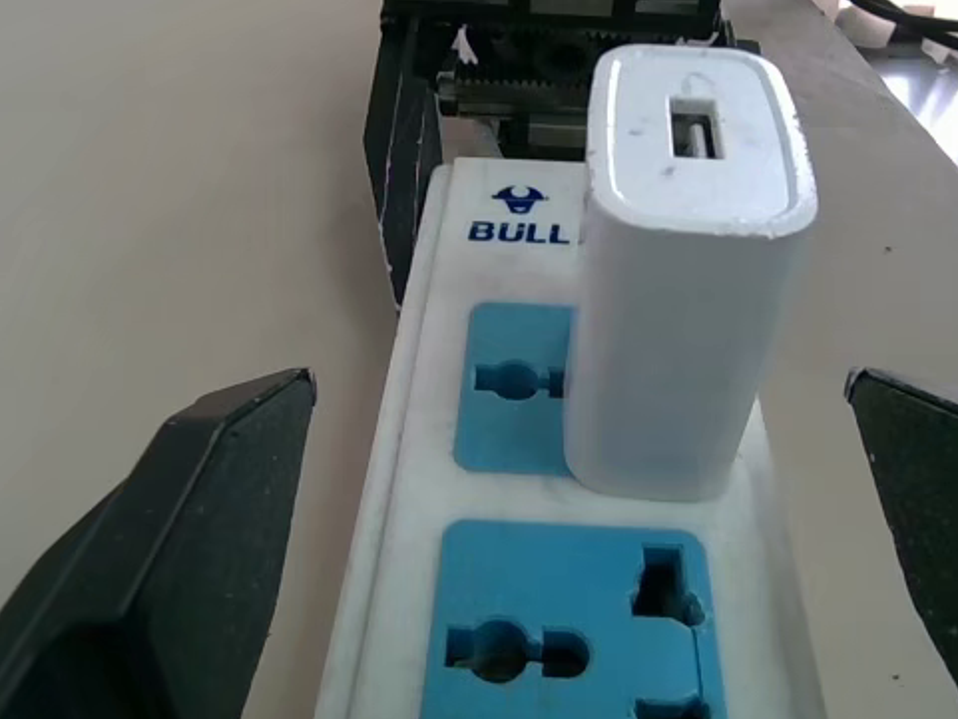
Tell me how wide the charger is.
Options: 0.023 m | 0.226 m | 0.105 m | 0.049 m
0.023 m
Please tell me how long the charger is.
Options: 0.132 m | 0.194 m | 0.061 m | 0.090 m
0.061 m
